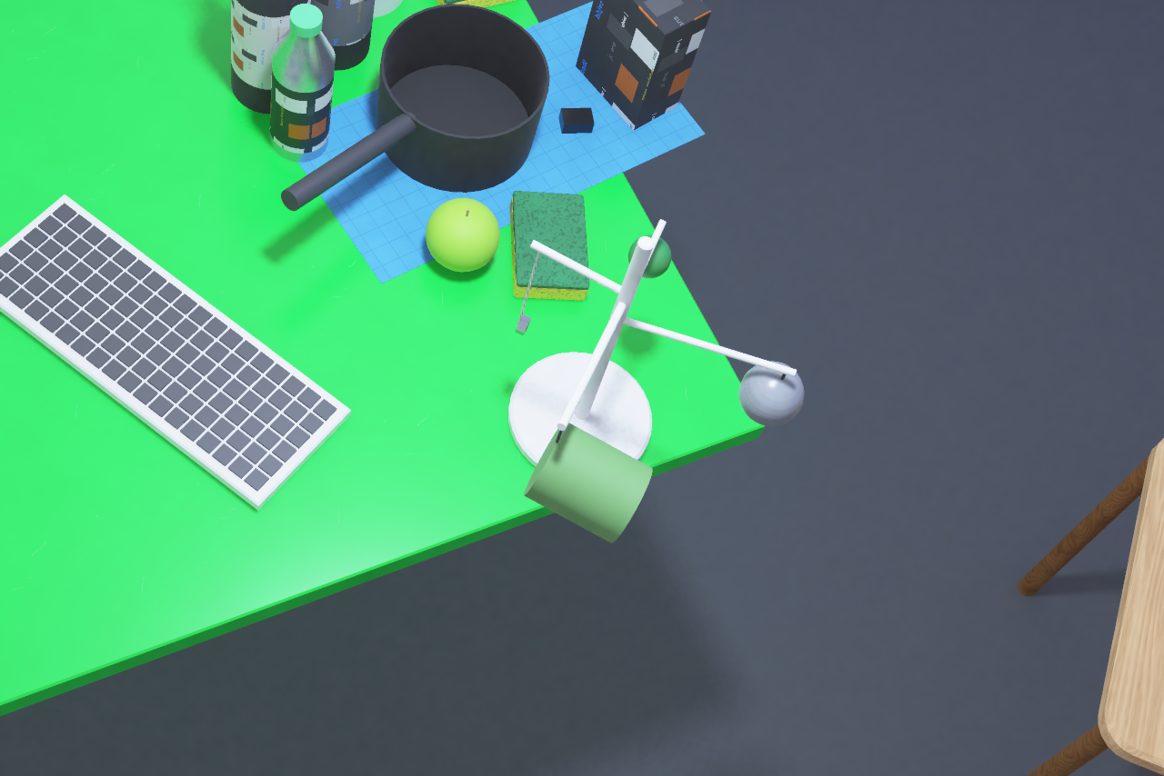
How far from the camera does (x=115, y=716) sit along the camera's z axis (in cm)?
221.3

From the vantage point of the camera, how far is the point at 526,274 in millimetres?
1713

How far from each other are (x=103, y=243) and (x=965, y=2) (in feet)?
6.246

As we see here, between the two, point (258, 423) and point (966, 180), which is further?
point (966, 180)

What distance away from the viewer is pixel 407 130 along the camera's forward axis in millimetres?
1692

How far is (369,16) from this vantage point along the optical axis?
178.4cm

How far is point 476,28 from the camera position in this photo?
5.912 ft

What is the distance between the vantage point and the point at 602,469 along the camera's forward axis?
1.401m

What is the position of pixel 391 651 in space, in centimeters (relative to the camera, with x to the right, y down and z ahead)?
(-25.4, 35.2, 231.9)

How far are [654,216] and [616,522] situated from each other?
4.559ft

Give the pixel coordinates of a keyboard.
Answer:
[164, 352]

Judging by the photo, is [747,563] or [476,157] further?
[747,563]

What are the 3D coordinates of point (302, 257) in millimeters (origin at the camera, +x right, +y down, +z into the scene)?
(-275, -128, 1710)

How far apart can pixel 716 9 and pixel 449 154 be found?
4.481 feet

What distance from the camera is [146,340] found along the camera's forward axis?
161.7 cm

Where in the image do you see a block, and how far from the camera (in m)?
(576, 120), 1.830 m

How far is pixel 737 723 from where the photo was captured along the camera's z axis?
2356 millimetres

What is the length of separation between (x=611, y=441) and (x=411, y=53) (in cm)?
47.4
